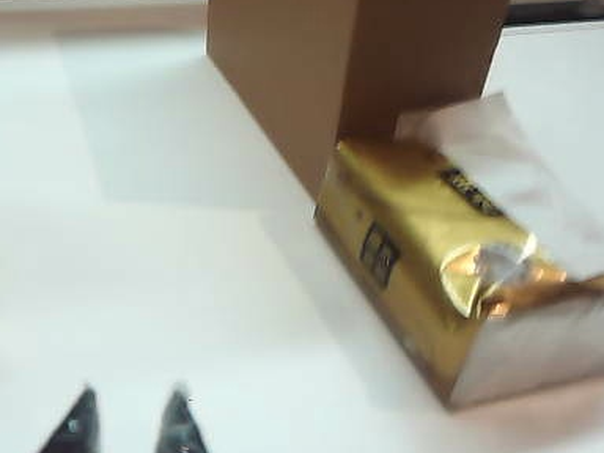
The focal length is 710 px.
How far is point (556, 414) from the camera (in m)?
0.314
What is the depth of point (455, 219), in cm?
32.7
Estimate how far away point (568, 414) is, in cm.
31.4
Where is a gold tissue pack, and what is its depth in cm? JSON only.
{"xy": [494, 323], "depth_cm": 28.7}
